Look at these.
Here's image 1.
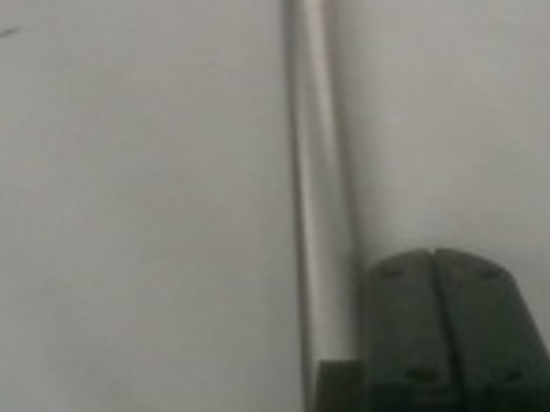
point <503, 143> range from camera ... 108 mm
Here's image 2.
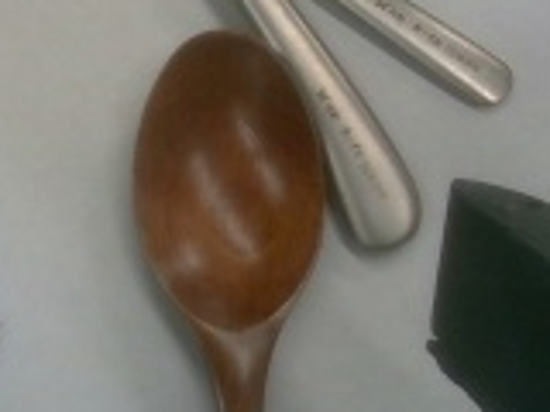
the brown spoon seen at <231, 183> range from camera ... 159 mm
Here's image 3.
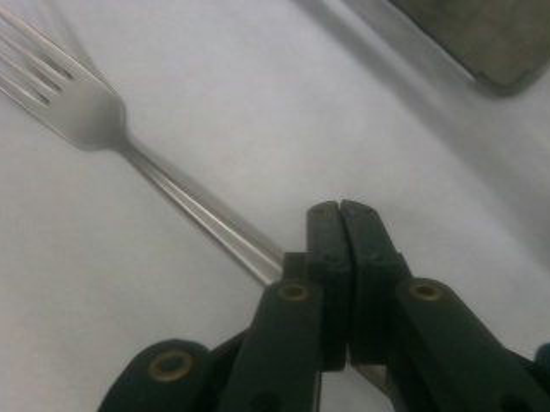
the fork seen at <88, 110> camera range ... 137 mm
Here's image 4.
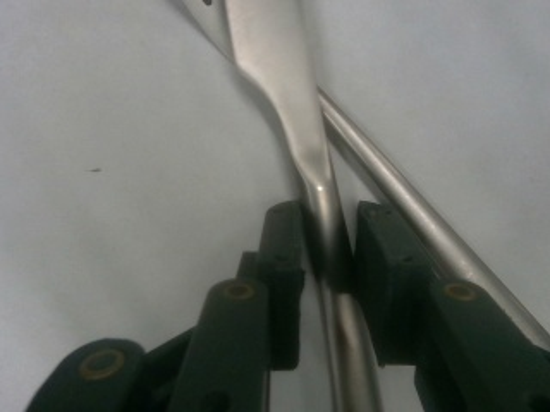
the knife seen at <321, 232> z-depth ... 91 mm
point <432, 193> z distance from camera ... 107 mm
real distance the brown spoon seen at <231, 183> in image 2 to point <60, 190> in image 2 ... 42 mm
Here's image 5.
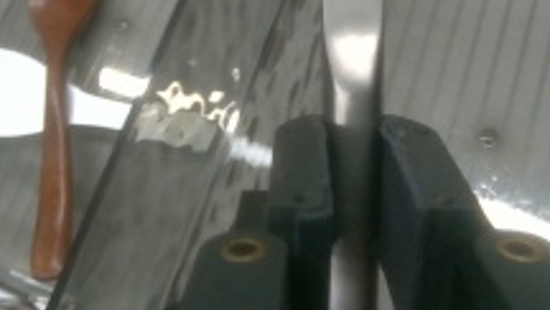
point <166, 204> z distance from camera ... 217 mm
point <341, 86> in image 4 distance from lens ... 108 mm
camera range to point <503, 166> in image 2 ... 187 mm
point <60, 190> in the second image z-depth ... 170 mm
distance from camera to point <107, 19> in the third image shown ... 142 mm
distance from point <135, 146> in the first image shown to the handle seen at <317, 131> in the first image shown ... 27 mm
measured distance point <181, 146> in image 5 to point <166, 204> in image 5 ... 23 mm
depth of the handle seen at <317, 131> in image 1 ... 114 mm
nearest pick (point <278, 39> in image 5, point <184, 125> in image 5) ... point <184, 125> in image 5
